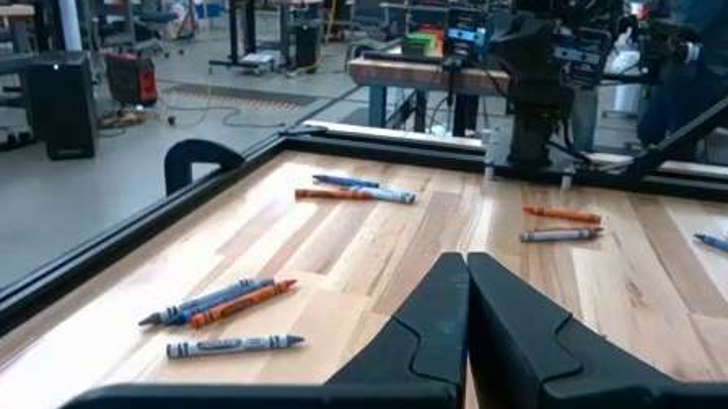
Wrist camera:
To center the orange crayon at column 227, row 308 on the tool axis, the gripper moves 0.16 meters left and 0.17 meters down.
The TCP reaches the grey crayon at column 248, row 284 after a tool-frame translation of 0.16 meters left, 0.17 meters down and 0.29 meters forward.
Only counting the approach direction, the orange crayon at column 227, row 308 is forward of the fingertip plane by 0.26 meters.
